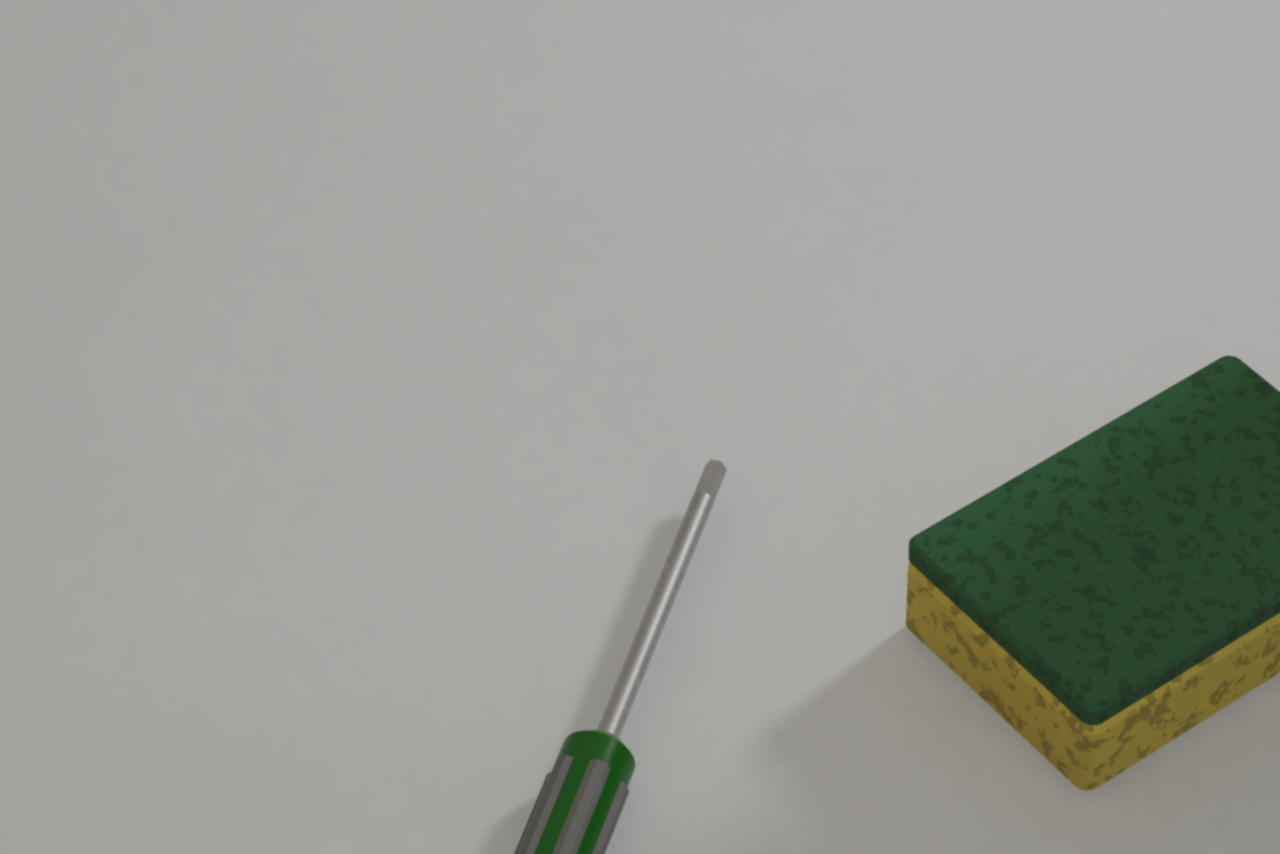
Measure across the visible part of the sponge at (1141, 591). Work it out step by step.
Actual size: about 6.2 cm
Endpoints: (1059, 451), (1212, 714)
Size in pixels = sqrt((1212 - 1059)^2 + (714 - 451)^2) = 304 px
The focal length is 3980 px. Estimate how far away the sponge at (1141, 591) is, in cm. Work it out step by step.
Distance from the camera = focal length * actual size / size in pixels = 3980 * 6.2 / 304 = 81.2 cm
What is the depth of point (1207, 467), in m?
0.805
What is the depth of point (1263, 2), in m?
0.947
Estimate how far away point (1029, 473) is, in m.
0.804
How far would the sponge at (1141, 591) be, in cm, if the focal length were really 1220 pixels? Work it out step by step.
Distance from the camera = focal length * actual size / size in pixels = 1220 * 6.2 / 304 = 24.9 cm
